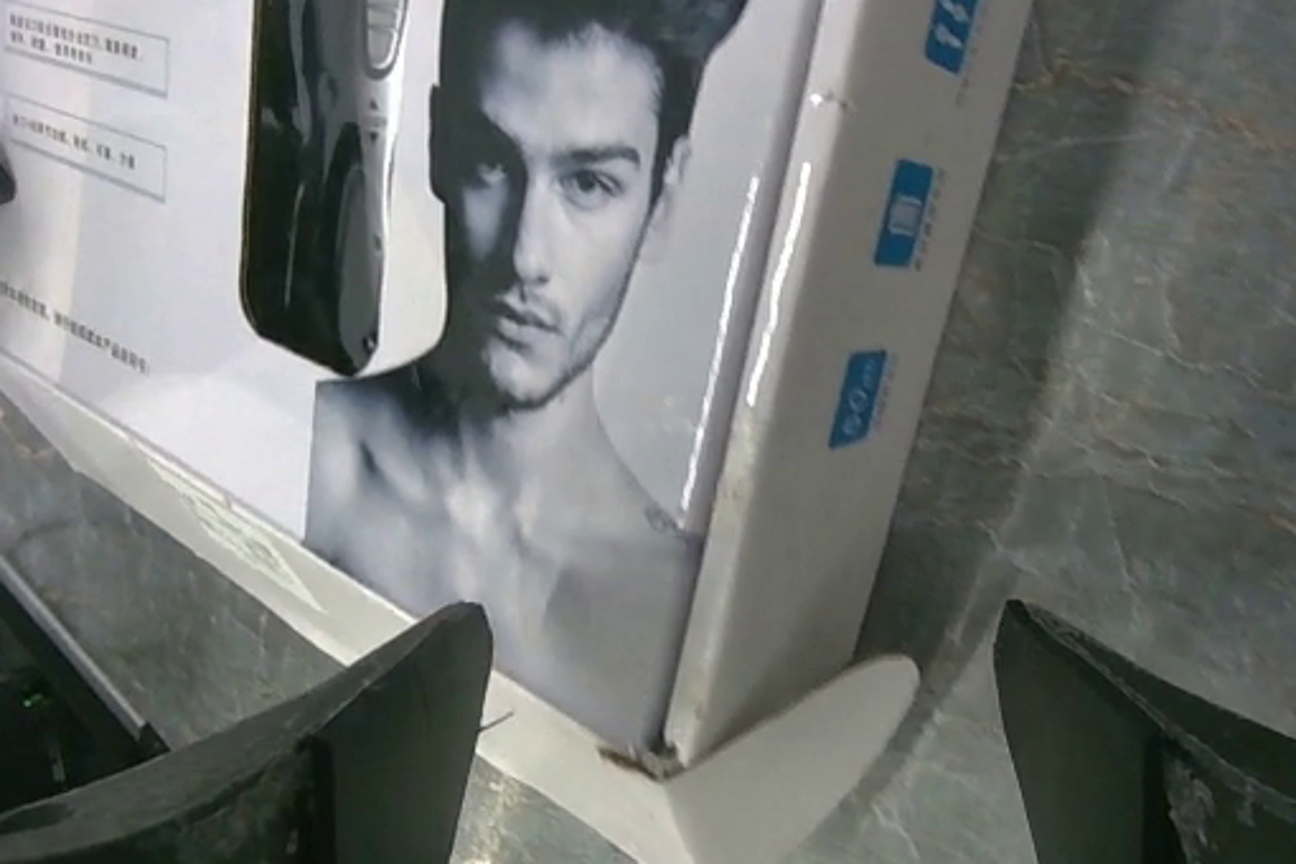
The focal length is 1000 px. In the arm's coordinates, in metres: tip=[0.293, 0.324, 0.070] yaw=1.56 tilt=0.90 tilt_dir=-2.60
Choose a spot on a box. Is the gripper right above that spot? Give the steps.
Box: pixel (481, 240)
Spot straight below the gripper: (744, 628)
Offset right in the picture ≈ -0.043 m
Offset up in the picture ≈ 0.059 m
Picture right, in the arm's axes = (cos(yaw), sin(yaw)) = (cos(1.56), sin(1.56)) = (0.011, 1.000)
Picture up, in the arm's axes = (-sin(yaw), cos(yaw)) = (-1.000, 0.011)
Move = offset right × picture right + offset up × picture up = -0.043 × (0.011, 1.000) + 0.059 × (-1.000, 0.011) = (-0.059, -0.042) m
Target = tip + move = (0.293, 0.324) + (-0.059, -0.042) = (0.234, 0.282) m
Length of the move = √((-0.059)² + (-0.042)²) = 0.072 m
Lined up (within 0.02 m)? 0.072 ≥ 0.02, so no
